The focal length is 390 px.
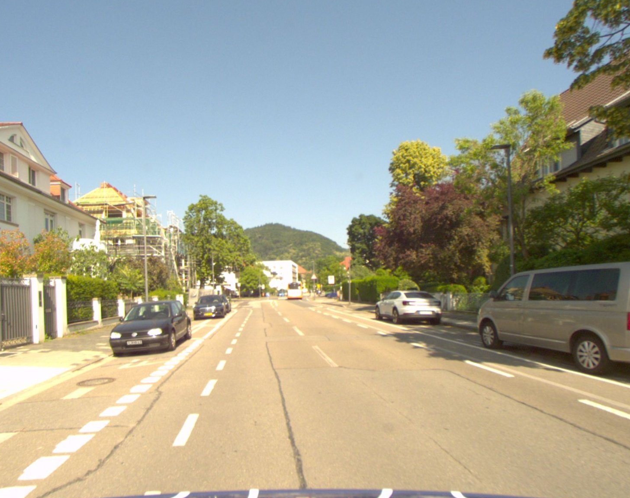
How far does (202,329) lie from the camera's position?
56.9 ft

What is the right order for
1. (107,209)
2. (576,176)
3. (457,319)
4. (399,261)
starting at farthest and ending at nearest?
(107,209)
(399,261)
(576,176)
(457,319)

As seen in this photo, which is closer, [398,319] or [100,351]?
[100,351]

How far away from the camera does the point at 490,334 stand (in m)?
10.3

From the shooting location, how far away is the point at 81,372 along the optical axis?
8.31m

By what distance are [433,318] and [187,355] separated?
34.3 feet

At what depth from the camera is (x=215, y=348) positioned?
1149 cm

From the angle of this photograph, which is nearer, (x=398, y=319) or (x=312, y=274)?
(x=398, y=319)

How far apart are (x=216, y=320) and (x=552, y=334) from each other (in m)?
18.0

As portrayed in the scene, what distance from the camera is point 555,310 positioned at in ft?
27.2

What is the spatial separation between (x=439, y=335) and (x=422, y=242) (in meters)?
13.8

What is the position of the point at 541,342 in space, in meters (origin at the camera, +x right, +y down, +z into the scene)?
(4.43, 1.93, 8.59)

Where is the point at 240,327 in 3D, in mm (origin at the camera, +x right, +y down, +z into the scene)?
(-3561, 3625, 17696)

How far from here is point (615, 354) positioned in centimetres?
697

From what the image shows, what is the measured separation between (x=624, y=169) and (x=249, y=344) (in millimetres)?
19161

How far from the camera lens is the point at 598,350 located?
730 cm

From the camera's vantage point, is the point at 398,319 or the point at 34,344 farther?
the point at 398,319

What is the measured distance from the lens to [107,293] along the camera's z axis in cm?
1774

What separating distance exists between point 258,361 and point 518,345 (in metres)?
5.82

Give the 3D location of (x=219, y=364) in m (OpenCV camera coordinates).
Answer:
(-2.30, 2.69, 8.79)

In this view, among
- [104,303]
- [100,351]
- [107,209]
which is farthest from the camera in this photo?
[107,209]

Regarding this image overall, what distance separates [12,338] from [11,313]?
0.74m

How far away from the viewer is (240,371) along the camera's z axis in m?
7.93
